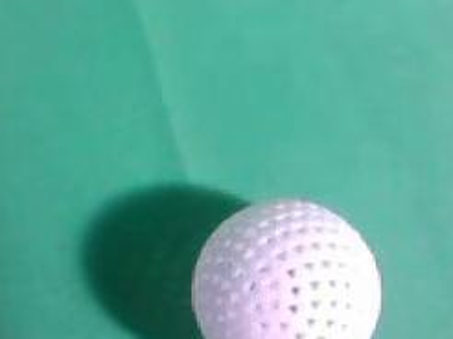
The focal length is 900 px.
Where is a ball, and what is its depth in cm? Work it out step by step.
Position in the image: (290, 292)
Edge pixels: (192, 293), (380, 293)
Apparent size = 380 − 192 = 188 px
True size ≈ 4.0 cm
Depth = focal length × true size / apparent size = 900 × 4.0 / 188 = 19.1 cm
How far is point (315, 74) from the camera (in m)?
0.225
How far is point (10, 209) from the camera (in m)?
0.219
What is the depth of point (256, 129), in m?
0.222
